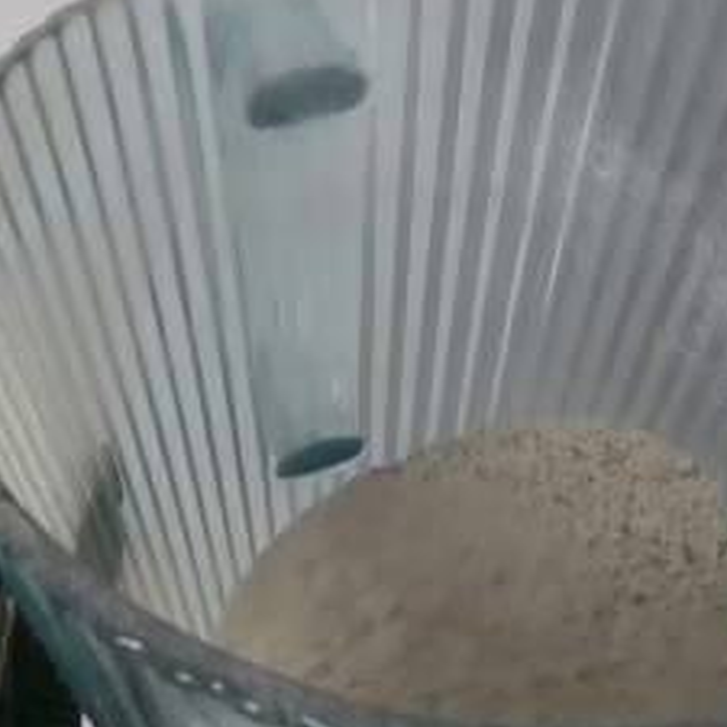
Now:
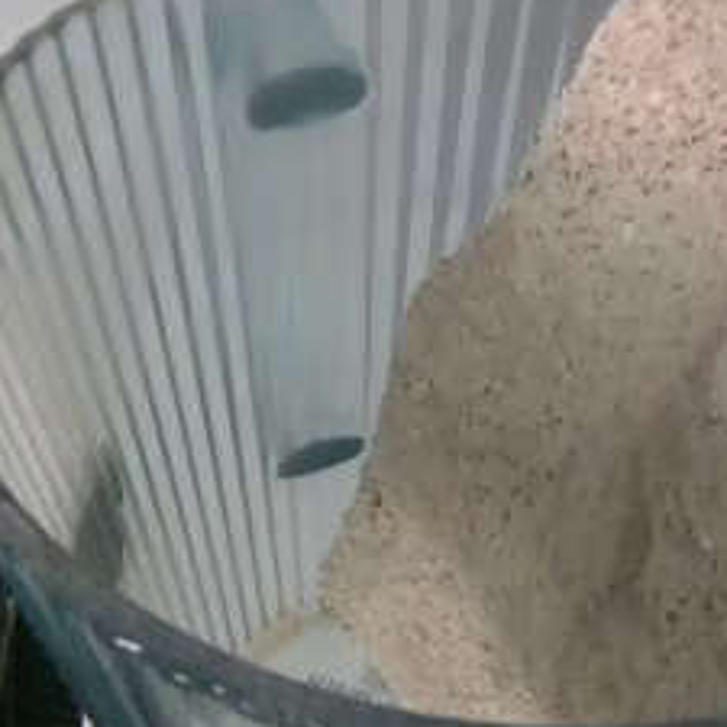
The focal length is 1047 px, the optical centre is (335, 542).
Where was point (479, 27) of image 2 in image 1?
moved
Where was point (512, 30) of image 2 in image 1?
moved
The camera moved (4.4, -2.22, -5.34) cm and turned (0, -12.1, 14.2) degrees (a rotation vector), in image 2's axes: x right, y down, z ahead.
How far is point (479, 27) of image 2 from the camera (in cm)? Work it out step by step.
Same point in image 1: it moved, so can't triangulate
Depth ≈ 11.6 cm
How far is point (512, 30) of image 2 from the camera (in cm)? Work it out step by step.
Same point in image 1: it moved, so can't triangulate
Depth ≈ 11.6 cm
